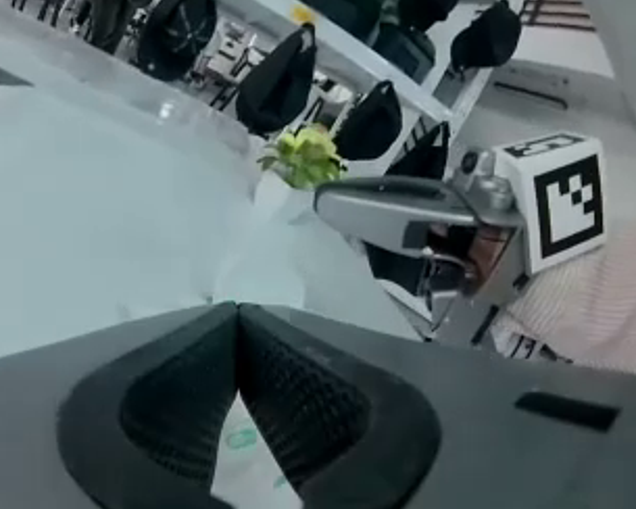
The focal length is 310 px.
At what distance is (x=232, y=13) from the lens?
0.79 metres

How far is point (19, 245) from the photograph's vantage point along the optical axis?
0.558 ft

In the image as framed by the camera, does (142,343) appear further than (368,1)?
No

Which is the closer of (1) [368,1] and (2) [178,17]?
(2) [178,17]

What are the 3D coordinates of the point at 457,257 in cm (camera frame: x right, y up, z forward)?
(9.1, -0.5, 21.4)

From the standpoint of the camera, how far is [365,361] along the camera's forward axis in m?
0.08

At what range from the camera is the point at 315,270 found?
469 mm

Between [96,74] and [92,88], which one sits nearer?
[92,88]

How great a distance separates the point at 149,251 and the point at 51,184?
0.12m

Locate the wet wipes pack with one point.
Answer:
(255, 491)

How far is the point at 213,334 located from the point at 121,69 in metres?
1.05

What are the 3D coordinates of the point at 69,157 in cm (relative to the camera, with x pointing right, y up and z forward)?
(-28.5, 9.8, 27.8)

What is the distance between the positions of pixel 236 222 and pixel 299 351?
364 mm

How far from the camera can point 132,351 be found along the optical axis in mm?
74

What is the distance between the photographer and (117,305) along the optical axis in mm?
207

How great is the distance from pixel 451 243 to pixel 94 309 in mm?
244

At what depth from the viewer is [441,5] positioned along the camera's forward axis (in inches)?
23.69

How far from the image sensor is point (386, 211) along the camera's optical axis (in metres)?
0.20
